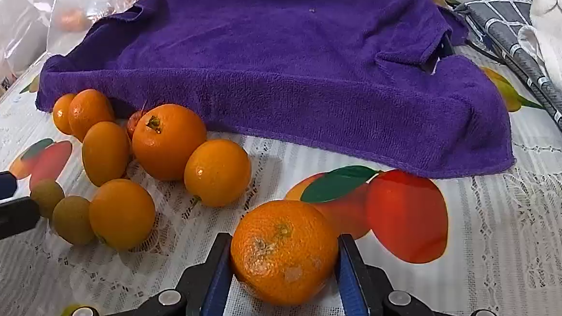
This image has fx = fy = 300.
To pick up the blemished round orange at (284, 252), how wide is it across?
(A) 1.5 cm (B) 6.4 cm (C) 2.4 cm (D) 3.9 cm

D

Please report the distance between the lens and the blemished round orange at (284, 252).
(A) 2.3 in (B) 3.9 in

B

